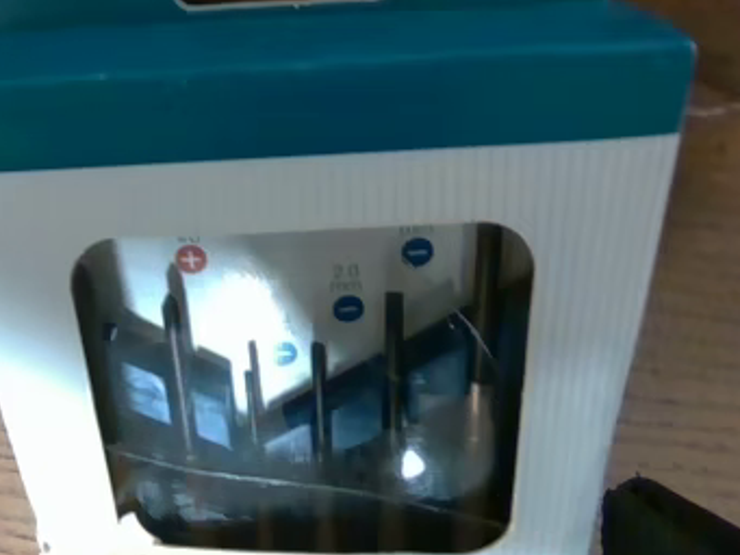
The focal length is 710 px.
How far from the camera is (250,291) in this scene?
0.266 feet

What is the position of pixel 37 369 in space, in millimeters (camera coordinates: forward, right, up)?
(78, -39, -11)

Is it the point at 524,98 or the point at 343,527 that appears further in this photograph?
the point at 343,527

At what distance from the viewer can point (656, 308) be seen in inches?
4.33

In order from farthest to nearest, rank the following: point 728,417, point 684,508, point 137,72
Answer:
1. point 728,417
2. point 684,508
3. point 137,72

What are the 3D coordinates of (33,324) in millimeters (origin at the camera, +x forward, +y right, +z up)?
(75, -38, -5)

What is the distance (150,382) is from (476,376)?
1.56 inches

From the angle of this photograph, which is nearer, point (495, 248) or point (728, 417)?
point (495, 248)

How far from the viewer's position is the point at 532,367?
8.4 cm

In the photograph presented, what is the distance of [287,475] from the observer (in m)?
0.092

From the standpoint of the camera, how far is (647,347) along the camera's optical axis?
0.371ft

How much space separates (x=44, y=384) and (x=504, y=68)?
0.203 ft

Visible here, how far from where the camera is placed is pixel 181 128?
0.222 ft

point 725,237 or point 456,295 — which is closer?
point 456,295

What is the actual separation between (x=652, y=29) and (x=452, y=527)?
0.208ft

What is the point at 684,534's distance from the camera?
0.274 ft

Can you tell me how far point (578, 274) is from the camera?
7.9 centimetres

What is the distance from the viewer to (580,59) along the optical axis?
69mm

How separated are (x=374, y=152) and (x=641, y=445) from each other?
0.252 feet

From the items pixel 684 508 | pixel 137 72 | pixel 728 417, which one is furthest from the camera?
pixel 728 417

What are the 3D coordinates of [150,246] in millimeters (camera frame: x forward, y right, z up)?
(77, -25, 4)
